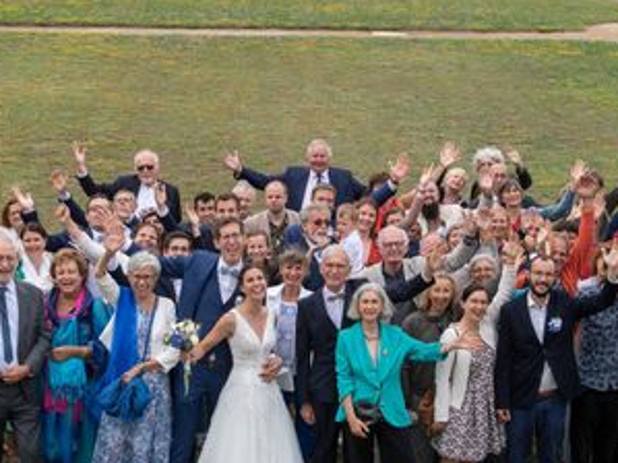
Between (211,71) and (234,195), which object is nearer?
(234,195)

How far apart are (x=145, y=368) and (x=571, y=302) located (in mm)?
2912

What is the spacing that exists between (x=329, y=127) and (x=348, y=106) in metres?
1.96

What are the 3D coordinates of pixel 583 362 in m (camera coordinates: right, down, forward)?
(1.90, 0.91, 8.53)

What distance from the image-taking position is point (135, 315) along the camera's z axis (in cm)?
837

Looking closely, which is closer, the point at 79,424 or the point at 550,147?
the point at 79,424

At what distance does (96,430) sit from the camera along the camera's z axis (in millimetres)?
8639

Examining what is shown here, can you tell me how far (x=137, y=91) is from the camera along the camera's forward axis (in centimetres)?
2595

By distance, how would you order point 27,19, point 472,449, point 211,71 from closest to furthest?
point 472,449 < point 211,71 < point 27,19

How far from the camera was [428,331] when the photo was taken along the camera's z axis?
8.39m

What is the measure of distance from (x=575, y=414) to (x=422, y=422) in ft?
3.56

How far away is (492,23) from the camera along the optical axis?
35.7m

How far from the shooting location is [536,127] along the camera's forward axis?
23.2 metres

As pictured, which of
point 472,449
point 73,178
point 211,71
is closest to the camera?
point 472,449

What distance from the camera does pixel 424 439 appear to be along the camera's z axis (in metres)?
8.60

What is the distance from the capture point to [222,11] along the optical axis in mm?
37188

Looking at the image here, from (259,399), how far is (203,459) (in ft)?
1.90

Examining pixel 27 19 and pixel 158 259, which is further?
pixel 27 19

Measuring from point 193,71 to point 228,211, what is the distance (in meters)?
18.9

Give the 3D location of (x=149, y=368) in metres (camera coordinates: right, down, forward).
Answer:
(-1.07, 0.92, 8.21)

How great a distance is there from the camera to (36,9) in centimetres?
3667

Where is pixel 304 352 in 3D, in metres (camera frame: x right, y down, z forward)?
(-0.03, 0.82, 8.33)

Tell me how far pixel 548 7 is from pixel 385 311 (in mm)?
32716
